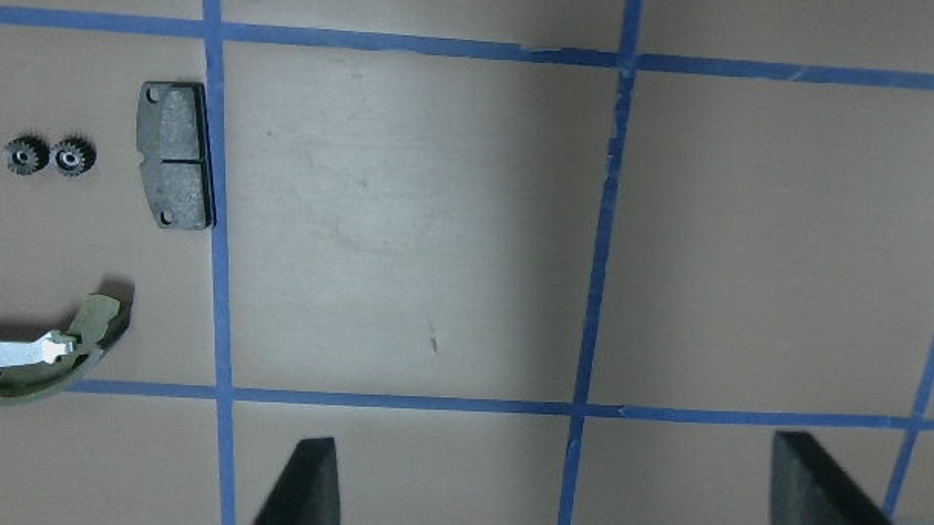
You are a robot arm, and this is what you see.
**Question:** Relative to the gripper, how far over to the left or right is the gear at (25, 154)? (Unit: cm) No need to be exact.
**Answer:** left by 29

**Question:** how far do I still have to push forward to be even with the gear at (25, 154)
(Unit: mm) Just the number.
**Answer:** 264

